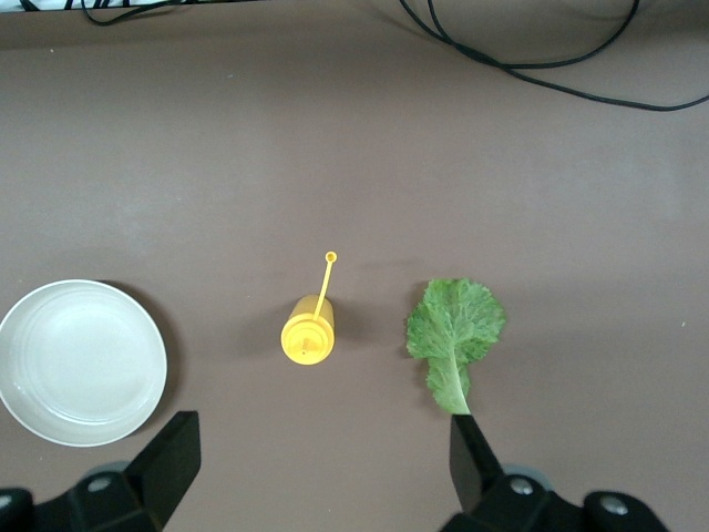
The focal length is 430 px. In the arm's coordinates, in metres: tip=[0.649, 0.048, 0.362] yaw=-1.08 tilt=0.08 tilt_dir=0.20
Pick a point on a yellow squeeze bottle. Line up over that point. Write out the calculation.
Yellow squeeze bottle: at (308, 336)
Where the gripper would land: (338, 306)
Offset right in the picture ~ -0.024 m
Offset up in the picture ~ -0.007 m
Picture right, in the arm's axes = (cos(yaw), sin(yaw)) = (cos(-1.08), sin(-1.08)) = (0.471, -0.882)
Picture up, in the arm's axes = (-sin(yaw), cos(yaw)) = (0.882, 0.471)
Move = offset right * picture right + offset up * picture up = -0.024 * (0.471, -0.882) + (-0.007) * (0.882, 0.471) = (-0.017, 0.018) m
Goal = tip + move = (0.649, 0.048) + (-0.017, 0.018) = (0.632, 0.066) m
Length of the move = sqrt((-0.017)**2 + 0.018**2) = 0.025 m
Lined up before the move (within 0.02 m)? 0.025 >= 0.02, so no
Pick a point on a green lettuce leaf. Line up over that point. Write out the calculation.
Green lettuce leaf: at (454, 327)
Where the gripper would land: (338, 306)
Offset right in the picture ~ 0.138 m
Offset up in the picture ~ -0.025 m
Picture right, in the arm's axes = (cos(yaw), sin(yaw)) = (cos(-1.08), sin(-1.08)) = (0.471, -0.882)
Picture up, in the arm's axes = (-sin(yaw), cos(yaw)) = (0.882, 0.471)
Move = offset right * picture right + offset up * picture up = 0.138 * (0.471, -0.882) + (-0.025) * (0.882, 0.471) = (0.043, -0.133) m
Goal = tip + move = (0.649, 0.048) + (0.043, -0.133) = (0.692, -0.085) m
Length of the move = sqrt(0.043**2 + (-0.133)**2) = 0.140 m
Lined up before the move (within 0.02 m)? 0.140 >= 0.02, so no
